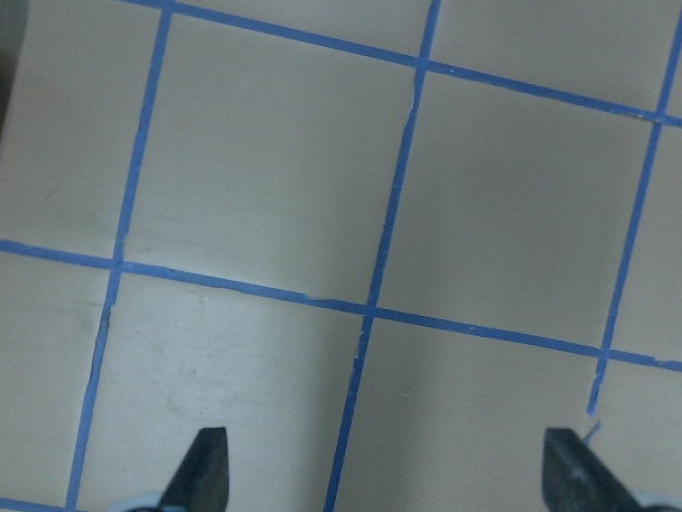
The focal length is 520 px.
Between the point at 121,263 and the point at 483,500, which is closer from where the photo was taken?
the point at 121,263

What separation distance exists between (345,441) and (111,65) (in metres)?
0.410

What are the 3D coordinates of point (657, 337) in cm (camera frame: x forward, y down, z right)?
(51.8, 8.2, 31.8)

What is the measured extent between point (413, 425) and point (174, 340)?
24.2cm

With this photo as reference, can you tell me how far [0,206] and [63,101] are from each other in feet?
0.361

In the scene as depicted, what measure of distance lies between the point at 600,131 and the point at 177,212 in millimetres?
411

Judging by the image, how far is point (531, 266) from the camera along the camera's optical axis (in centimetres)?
50.4

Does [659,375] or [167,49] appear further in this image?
[659,375]

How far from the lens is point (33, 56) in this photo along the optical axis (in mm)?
459

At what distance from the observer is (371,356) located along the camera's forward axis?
497mm

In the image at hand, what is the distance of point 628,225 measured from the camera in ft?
1.668

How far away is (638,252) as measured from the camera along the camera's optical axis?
51.1 centimetres

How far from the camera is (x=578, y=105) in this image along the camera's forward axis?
498 mm

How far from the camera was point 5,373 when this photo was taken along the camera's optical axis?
47.2 cm

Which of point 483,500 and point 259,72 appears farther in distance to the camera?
point 483,500

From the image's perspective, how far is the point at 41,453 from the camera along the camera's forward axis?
0.479 meters

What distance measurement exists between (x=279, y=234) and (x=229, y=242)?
4.7 cm

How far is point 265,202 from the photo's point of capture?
48.2 centimetres

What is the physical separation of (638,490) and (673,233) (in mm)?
262

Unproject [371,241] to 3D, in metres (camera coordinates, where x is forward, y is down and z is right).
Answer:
(0.491, -0.014, 0.029)

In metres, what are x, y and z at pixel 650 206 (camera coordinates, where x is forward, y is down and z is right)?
(0.509, -0.049, 0.305)
